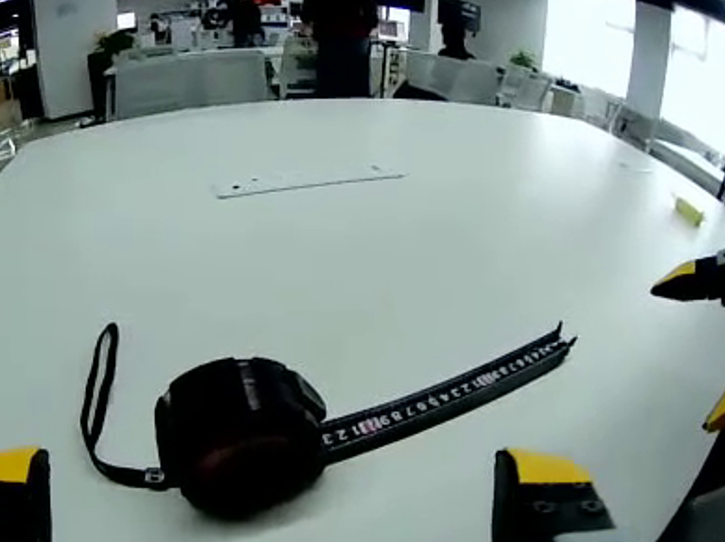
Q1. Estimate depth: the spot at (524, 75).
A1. About 349.3 cm

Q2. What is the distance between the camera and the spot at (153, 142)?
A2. About 67.9 cm

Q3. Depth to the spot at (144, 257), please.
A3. About 36.4 cm

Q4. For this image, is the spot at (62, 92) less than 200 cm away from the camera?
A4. No

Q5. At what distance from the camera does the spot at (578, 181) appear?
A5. About 76.6 cm

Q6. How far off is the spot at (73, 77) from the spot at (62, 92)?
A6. About 24.4 cm

